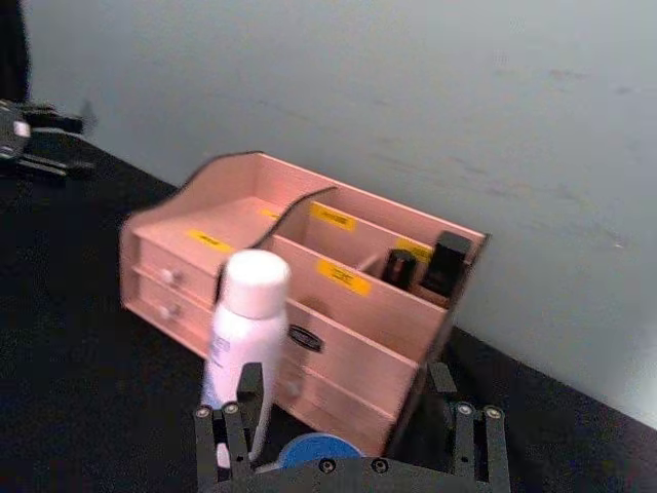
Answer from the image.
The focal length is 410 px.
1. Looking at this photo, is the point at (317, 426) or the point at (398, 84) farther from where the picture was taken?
the point at (398, 84)
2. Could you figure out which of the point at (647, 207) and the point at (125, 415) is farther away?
the point at (647, 207)
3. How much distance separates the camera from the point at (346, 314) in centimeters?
34.5 cm
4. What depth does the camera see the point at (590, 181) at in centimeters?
38.4 cm
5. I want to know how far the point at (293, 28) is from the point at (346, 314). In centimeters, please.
37.5 cm
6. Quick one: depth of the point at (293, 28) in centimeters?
50.6 cm
